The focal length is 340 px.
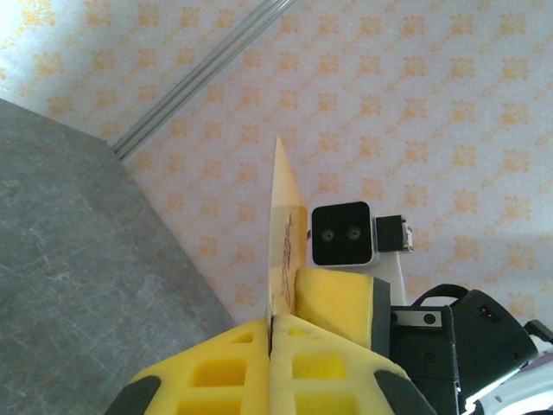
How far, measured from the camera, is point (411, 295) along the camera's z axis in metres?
0.689

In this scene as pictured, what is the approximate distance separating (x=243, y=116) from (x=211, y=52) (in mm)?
177

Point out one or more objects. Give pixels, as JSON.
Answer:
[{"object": "card", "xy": [282, 233]}]

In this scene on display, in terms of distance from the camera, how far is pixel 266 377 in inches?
2.44

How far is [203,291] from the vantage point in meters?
0.698

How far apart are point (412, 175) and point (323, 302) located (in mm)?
650

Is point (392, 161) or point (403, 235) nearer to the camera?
point (403, 235)

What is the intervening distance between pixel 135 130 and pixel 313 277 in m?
0.836

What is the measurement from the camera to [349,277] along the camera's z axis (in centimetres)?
14.1

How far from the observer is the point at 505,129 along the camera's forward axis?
677mm

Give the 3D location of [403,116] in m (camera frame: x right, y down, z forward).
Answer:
(0.284, -0.198, 0.729)

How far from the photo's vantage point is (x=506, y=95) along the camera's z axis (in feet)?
2.236

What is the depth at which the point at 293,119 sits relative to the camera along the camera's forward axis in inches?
31.05

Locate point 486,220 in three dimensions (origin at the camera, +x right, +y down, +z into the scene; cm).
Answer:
(42.7, 2.5, 67.0)

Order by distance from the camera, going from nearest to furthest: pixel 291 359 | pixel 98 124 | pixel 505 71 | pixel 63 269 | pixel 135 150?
pixel 291 359 < pixel 63 269 < pixel 505 71 < pixel 98 124 < pixel 135 150

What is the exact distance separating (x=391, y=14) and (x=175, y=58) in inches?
19.58

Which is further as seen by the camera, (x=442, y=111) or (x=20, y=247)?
(x=442, y=111)

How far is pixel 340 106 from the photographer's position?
765 mm
